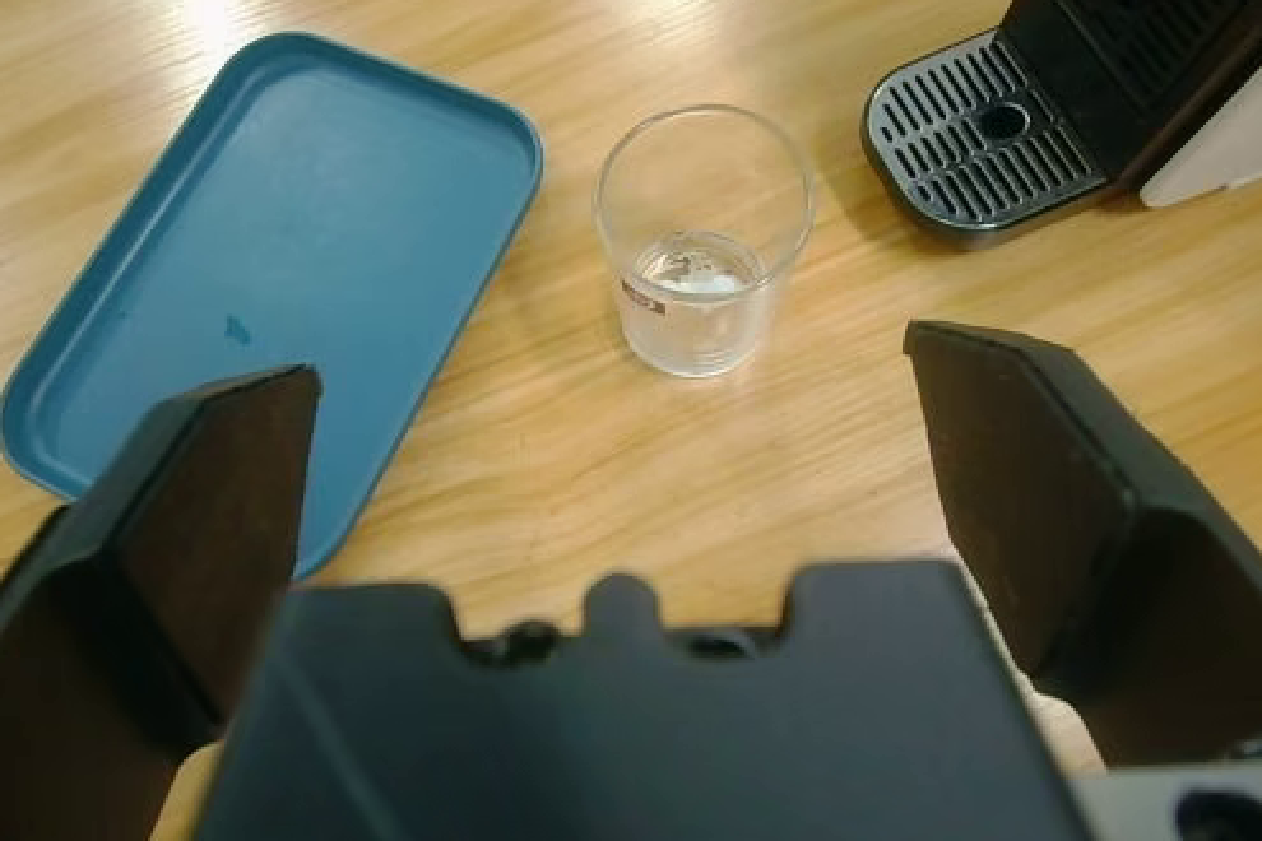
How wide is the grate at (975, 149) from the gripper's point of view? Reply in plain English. Probably around 0.072 metres.
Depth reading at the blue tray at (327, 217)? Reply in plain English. The blue tray at (327, 217) sits about 0.349 metres away.
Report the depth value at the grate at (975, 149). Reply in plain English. The camera is 0.307 metres from the grate at (975, 149).
